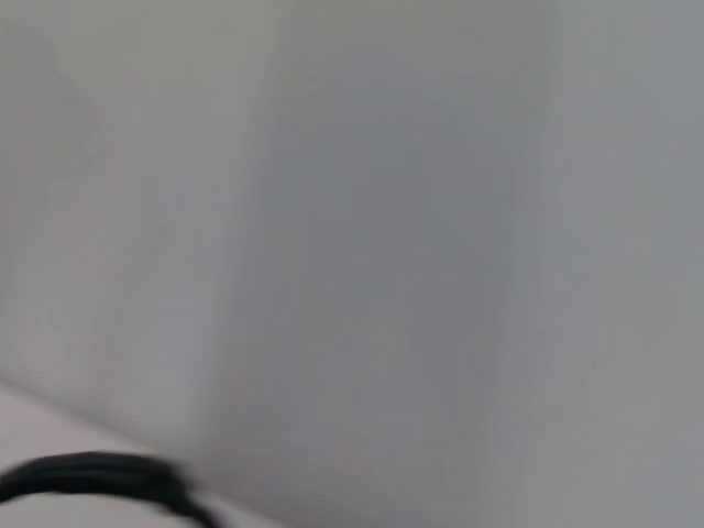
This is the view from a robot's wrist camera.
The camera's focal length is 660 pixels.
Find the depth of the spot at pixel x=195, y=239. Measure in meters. Its depth is about 0.659 m.
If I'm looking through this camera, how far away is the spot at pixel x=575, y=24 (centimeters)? It's 45.9 cm away.
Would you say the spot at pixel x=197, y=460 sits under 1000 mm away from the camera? Yep.
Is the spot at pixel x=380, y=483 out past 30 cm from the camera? Yep.
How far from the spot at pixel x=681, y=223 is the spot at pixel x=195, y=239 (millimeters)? About 435 mm.
